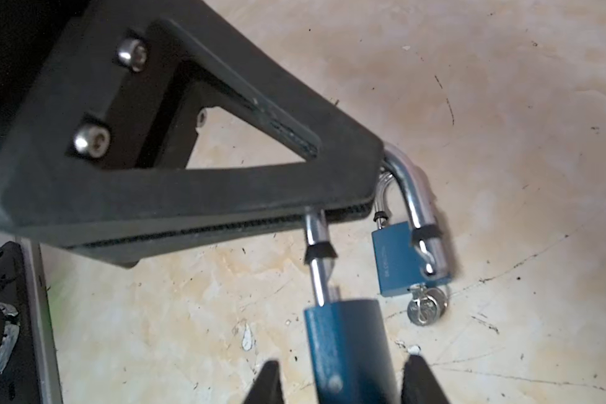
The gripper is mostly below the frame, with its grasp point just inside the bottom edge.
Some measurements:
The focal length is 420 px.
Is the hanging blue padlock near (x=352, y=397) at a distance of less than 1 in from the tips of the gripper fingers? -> Yep.
